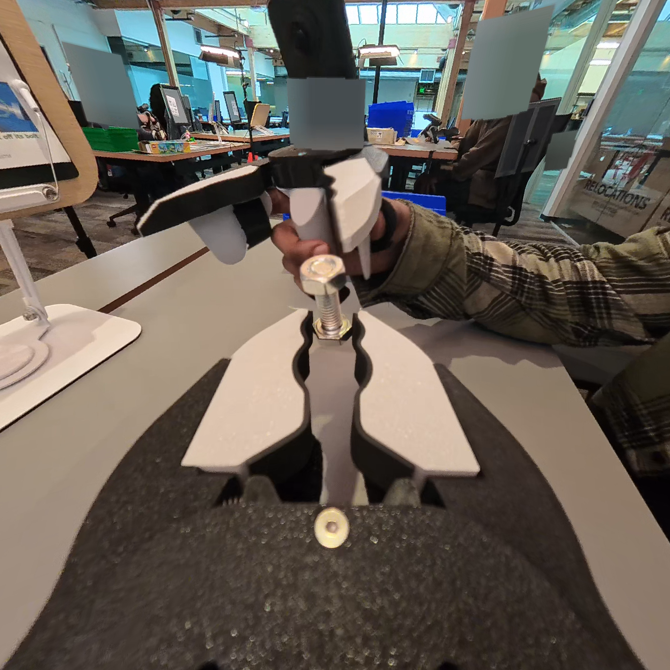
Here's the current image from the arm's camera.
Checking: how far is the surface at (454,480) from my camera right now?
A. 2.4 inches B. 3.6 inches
A. 2.4 inches
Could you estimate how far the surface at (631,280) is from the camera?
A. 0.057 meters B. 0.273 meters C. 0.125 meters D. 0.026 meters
B. 0.273 meters
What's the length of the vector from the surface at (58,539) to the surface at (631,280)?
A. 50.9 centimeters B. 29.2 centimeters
A. 50.9 centimeters
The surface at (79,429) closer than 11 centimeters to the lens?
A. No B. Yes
A. No
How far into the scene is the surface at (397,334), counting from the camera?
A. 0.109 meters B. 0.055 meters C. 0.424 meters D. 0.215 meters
A. 0.109 meters
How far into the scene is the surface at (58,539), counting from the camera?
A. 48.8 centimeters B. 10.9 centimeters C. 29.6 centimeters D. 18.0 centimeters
D. 18.0 centimeters
